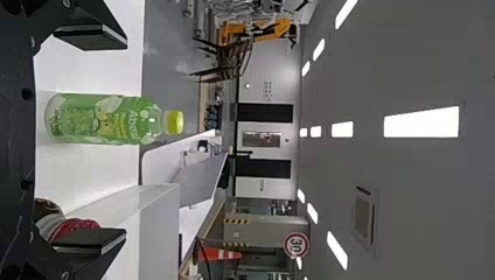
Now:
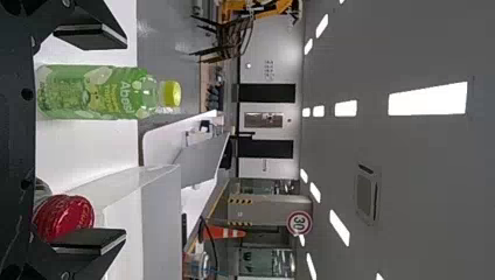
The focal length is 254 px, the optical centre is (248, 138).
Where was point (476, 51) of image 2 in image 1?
[466, 78]
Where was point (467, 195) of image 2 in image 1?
[464, 218]
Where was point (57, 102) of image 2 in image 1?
[69, 128]
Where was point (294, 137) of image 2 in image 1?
[292, 156]
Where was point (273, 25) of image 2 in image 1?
[272, 48]
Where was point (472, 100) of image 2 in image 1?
[464, 124]
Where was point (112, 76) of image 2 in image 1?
[121, 105]
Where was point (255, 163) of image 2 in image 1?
[252, 183]
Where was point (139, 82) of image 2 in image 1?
[146, 111]
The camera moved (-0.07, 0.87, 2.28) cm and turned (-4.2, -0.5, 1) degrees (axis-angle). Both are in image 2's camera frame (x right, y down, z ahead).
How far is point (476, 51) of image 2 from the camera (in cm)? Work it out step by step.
In image 1: (466, 78)
Lens distortion: small
Corrected for the turn = (466, 78) rotated by (4.2, 0.5, -1) degrees = (473, 53)
Parallax in x = 473 - 476 = -3 px, too small to triangulate
Estimated depth ~ 168.6 cm
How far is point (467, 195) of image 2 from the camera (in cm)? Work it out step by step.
In image 1: (464, 218)
Lens distortion: small
Corrected for the turn = (464, 218) rotated by (4.2, 0.5, -1) degrees = (465, 195)
Parallax in x = 465 - 467 = -2 px, too small to triangulate
Estimated depth ~ 170.9 cm
